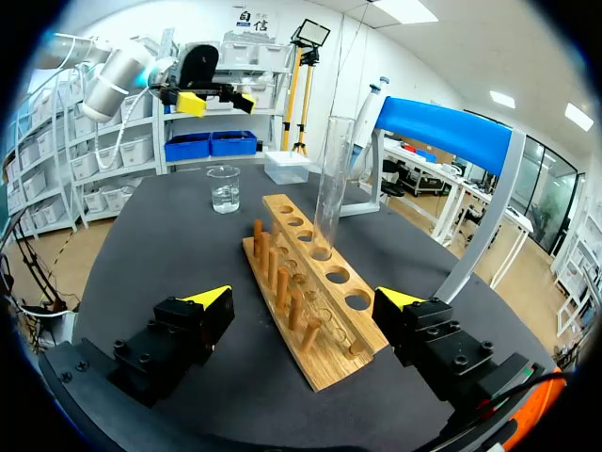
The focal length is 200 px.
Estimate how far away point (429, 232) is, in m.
2.013
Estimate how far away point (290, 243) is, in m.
0.208
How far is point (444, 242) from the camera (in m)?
1.752
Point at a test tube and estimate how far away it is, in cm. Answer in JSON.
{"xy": [337, 153], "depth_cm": 14.1}
